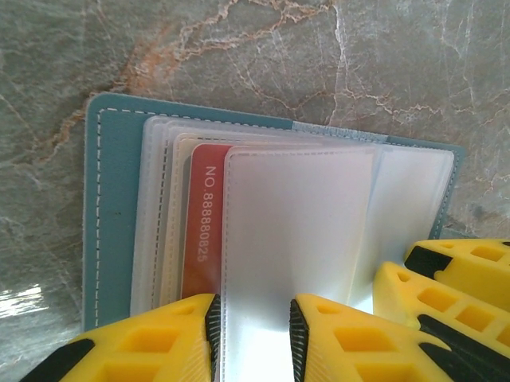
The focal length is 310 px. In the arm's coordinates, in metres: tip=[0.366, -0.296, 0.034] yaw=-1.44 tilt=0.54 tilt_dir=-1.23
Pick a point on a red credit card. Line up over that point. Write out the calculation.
Red credit card: at (202, 248)
Where the gripper would land: (244, 294)
Offset right in the image: about -0.012 m
Offset up in the image: about 0.020 m
Image right, in the arm's axes = (cos(yaw), sin(yaw)) = (cos(-1.44), sin(-1.44)) = (0.130, -0.991)
Image up, in the arm's axes = (-sin(yaw), cos(yaw)) = (0.991, 0.130)
Move = offset right * image right + offset up * image up = -0.012 * (0.130, -0.991) + 0.020 * (0.991, 0.130) = (0.018, 0.014) m
Goal = tip + move = (0.366, -0.296) + (0.018, 0.014) = (0.384, -0.282) m
Length of the move = sqrt(0.018^2 + 0.014^2) = 0.023 m
Lined up already (within 0.02 m)? 0.023 >= 0.02, so no
